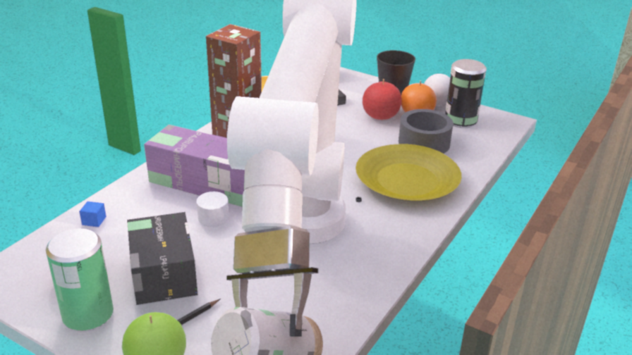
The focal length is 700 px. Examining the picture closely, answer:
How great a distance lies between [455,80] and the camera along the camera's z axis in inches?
53.11

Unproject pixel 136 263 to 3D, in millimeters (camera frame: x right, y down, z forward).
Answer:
(-237, 113, 925)

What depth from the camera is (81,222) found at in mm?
1093

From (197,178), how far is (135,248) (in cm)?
23.1

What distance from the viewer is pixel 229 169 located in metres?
1.117

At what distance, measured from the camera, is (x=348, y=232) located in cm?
109.8

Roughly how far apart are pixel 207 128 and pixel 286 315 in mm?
653

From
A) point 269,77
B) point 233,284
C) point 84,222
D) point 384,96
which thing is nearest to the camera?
point 233,284

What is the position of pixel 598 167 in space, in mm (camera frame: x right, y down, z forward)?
(299, -11, 742)

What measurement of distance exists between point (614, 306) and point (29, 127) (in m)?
2.122

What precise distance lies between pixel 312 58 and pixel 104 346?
453 mm

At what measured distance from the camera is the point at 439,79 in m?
1.432

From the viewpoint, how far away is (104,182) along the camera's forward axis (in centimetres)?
236.7

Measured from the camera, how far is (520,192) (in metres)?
2.369

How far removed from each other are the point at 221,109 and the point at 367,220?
0.367m

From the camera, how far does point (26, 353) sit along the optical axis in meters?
1.720

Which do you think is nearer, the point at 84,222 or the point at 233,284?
the point at 233,284

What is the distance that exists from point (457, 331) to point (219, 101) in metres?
0.928

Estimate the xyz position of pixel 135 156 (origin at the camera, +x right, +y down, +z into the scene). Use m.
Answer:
(-0.647, -0.074, 2.509)

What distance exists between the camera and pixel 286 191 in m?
0.805

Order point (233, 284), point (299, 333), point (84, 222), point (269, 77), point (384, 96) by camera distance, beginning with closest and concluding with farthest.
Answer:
point (299, 333), point (233, 284), point (269, 77), point (84, 222), point (384, 96)

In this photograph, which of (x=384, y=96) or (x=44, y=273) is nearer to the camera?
(x=44, y=273)
